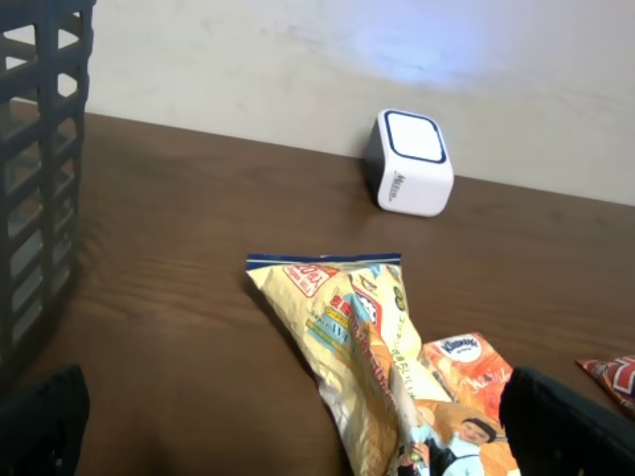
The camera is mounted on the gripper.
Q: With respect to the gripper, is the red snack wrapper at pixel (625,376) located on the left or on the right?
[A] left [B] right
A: [B]
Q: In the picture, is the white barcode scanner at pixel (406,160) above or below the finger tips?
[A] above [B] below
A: [A]
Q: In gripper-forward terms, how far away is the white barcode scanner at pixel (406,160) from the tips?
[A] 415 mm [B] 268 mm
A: [A]
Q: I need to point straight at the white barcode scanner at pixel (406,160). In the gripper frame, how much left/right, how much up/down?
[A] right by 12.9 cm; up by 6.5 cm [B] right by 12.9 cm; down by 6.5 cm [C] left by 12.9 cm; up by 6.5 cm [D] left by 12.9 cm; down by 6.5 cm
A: [B]
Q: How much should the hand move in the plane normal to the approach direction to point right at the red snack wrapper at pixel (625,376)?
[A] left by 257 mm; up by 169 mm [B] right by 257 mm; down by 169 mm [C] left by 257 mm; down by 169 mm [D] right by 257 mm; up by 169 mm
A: [B]
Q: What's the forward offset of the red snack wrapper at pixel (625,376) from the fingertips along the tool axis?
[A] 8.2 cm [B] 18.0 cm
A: [B]
